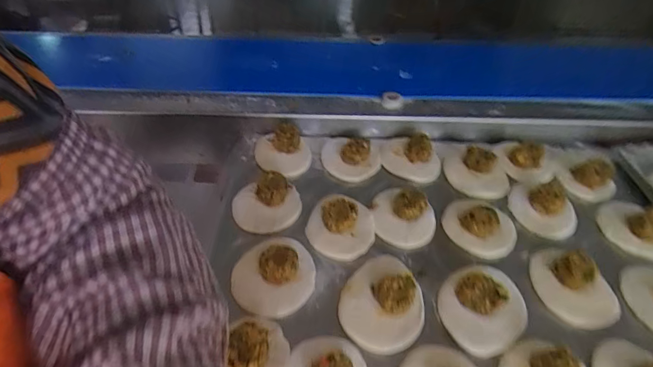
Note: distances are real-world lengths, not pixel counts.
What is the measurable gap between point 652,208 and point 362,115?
15.72 inches

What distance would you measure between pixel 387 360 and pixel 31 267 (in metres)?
0.29

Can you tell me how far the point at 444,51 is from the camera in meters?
0.90

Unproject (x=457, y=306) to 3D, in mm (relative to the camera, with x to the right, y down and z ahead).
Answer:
(135, 127, 409)

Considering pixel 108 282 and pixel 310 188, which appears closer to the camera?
pixel 108 282

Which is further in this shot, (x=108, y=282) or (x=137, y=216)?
(x=137, y=216)

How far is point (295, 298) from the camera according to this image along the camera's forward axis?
0.41m

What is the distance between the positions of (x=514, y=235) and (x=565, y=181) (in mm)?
154

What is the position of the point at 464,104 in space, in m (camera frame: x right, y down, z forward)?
(0.230, -0.130, 0.657)

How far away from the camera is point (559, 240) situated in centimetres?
49.6

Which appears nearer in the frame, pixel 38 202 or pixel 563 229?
pixel 38 202

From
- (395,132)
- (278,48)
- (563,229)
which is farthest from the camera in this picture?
(278,48)

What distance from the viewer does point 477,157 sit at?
1.860 ft

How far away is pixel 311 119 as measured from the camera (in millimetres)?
612

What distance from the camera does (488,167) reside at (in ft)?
1.90

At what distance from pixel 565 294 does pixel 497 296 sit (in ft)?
0.30

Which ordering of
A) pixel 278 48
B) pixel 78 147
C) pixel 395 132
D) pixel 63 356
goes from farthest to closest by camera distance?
pixel 278 48, pixel 395 132, pixel 78 147, pixel 63 356

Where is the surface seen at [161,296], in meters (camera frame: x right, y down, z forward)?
(-0.083, 0.057, 0.198)

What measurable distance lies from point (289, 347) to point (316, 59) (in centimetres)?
55.3

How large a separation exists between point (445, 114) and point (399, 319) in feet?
1.19

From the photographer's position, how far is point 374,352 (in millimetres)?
374

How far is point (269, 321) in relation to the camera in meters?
0.39

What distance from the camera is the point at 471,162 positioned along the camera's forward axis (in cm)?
56.5
